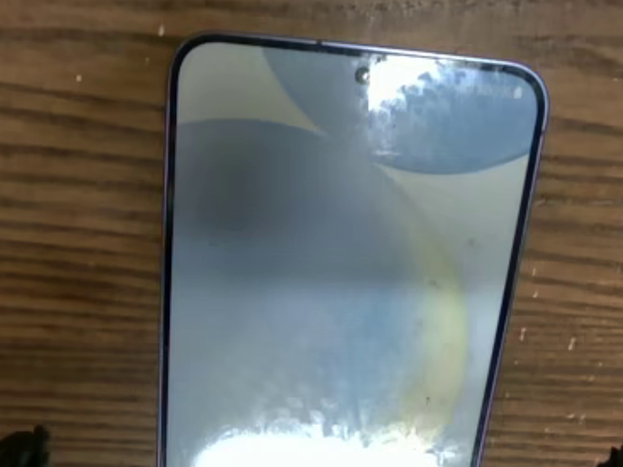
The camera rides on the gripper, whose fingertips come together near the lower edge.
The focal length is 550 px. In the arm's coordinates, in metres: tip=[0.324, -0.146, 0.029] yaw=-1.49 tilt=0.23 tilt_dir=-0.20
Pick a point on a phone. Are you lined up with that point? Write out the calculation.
Phone: at (353, 150)
Where the gripper would land: (301, 373)
Error right in the picture ≈ 0.011 m
Error up in the picture ≈ 0.052 m
Picture right, in the arm's axes = (cos(yaw), sin(yaw)) = (cos(-1.49), sin(-1.49)) = (0.081, -0.997)
Picture up, in the arm's axes = (-sin(yaw), cos(yaw)) = (0.997, 0.081)
Move = error right × picture right + error up × picture up = 0.011 × (0.081, -0.997) + 0.052 × (0.997, 0.081) = (0.053, -0.007) m
Target = tip + move = (0.324, -0.146) + (0.053, -0.007) = (0.377, -0.153) m
Length of the move = √(0.053² + (-0.007)²) = 0.053 m
Lined up (within 0.02 m)? 0.053 ≥ 0.02, so no
